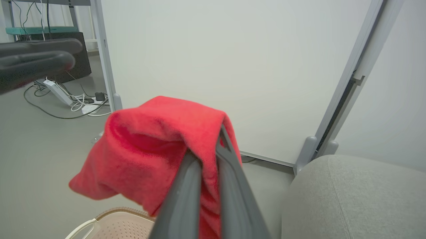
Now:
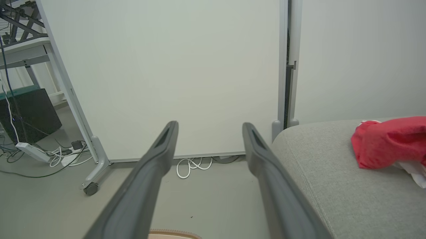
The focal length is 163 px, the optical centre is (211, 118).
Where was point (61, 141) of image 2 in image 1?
[86, 88]
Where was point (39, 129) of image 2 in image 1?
[69, 71]
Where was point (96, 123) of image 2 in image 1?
[121, 82]
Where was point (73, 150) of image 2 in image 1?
[95, 101]
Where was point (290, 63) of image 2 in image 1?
[356, 76]
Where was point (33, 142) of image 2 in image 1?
[61, 82]
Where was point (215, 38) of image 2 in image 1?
[277, 22]
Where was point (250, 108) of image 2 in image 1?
[287, 113]
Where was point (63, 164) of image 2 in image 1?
[83, 111]
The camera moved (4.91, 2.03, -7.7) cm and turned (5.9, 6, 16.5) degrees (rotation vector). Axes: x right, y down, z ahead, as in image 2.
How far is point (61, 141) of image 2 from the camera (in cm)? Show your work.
In image 1: (86, 88)
Lens distortion: too large to triangulate
Estimated depth ≈ 156.3 cm
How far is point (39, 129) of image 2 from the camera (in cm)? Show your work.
In image 1: (69, 71)
Lens distortion: too large to triangulate
Estimated depth ≈ 161.2 cm
